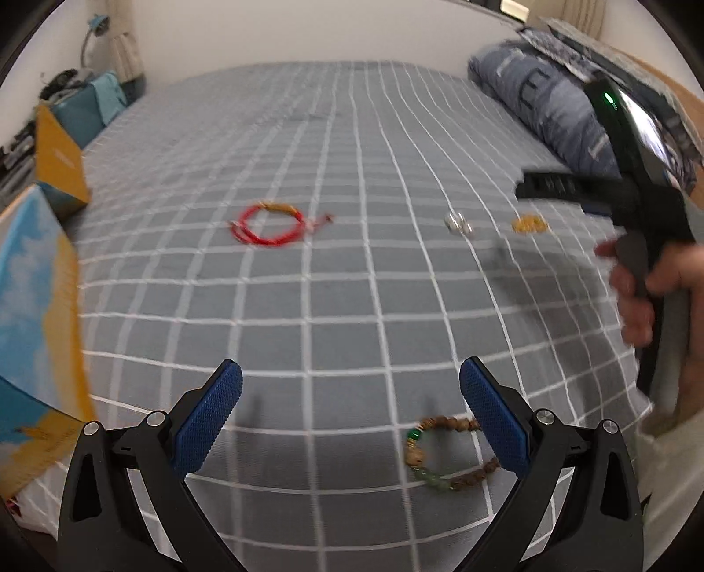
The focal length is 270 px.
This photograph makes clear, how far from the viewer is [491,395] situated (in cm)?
8.3

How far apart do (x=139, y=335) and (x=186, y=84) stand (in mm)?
1064

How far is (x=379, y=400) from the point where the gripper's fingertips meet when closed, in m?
0.041

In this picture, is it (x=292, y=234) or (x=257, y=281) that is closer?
(x=257, y=281)

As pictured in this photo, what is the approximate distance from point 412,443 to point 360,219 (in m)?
0.194

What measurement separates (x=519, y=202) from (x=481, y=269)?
0.179 meters

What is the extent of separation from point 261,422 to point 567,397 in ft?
0.730

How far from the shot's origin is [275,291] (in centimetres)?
19.2

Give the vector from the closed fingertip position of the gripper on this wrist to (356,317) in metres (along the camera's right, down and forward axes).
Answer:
(0.004, -0.016, 0.052)

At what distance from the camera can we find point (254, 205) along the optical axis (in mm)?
256

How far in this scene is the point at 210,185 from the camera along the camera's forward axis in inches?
11.34

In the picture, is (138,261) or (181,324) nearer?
(181,324)

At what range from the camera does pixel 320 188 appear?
0.284 metres

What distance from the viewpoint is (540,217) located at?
0.289 m

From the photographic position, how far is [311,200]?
26.7cm

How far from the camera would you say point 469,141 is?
461 millimetres

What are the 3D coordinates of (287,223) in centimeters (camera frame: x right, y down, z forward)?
(-5.8, -6.1, 24.1)

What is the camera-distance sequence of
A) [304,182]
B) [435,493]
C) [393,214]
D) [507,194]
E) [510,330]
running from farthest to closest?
[507,194] > [304,182] > [393,214] > [510,330] > [435,493]

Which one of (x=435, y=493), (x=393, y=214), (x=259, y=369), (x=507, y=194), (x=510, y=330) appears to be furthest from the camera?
(x=507, y=194)

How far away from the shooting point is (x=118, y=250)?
208 millimetres

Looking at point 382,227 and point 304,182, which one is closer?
point 382,227

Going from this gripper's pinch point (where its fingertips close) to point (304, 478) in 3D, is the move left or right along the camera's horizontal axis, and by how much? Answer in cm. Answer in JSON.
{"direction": "left", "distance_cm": 2.5}

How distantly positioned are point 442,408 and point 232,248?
0.673ft

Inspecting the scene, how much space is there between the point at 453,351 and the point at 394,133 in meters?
0.425

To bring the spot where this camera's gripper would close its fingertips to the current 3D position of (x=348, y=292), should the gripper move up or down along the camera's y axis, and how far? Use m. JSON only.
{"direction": "up", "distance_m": 0.032}

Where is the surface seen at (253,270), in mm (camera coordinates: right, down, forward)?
(-76, -15, 203)

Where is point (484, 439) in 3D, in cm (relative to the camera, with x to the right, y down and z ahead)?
(8.3, 9.3, 13.4)
